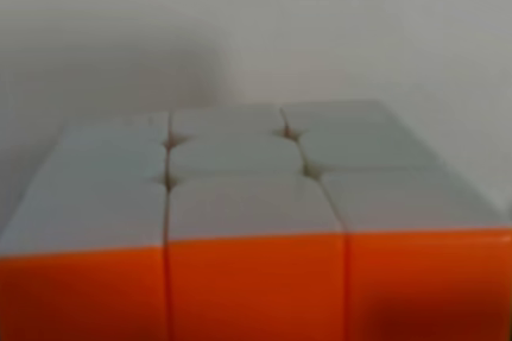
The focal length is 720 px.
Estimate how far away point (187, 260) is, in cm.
7.3
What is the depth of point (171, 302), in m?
0.074
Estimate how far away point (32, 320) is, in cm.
7.3
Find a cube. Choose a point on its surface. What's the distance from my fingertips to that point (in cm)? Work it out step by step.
Where the fingertips would meet: at (240, 295), depth ~ 12.0 cm
Cube: at (256, 244), depth ~ 7.3 cm
Forward = object depth - fingertip depth = 7.3 - 12.0 = -4.7 cm
Right of the fingertips ~ 0.0 cm
Down from the fingertips ~ -1.6 cm
Total distance = sqrt(forward**2 + right**2 + down**2) = sqrt((-4.7)**2 + 0.0**2 + (-1.6)**2) = 5.0 cm
